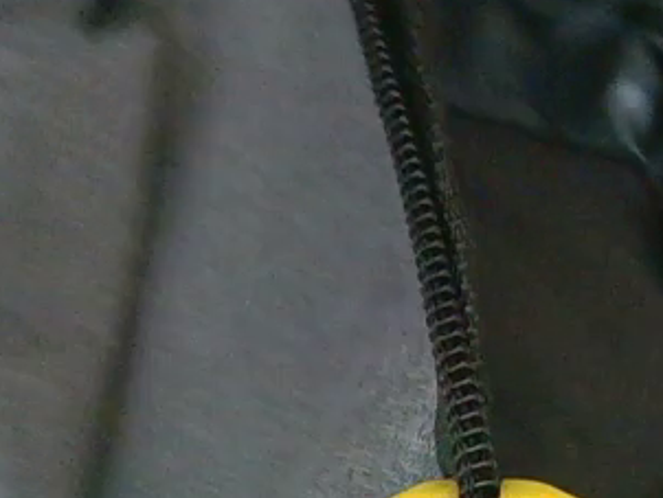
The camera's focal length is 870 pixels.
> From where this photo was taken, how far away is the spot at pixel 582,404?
The spot at pixel 582,404 sits about 26.5 centimetres away.
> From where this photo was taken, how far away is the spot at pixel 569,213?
The spot at pixel 569,213 sits about 28.6 centimetres away.
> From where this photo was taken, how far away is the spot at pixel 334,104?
The spot at pixel 334,104 sits about 30.6 centimetres away.
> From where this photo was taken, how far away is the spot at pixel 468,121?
The spot at pixel 468,121 sits about 30.5 centimetres away.
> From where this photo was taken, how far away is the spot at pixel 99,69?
The spot at pixel 99,69 sits about 32.6 centimetres away.
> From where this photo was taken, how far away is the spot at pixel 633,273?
The spot at pixel 633,273 sits about 27.5 centimetres away.
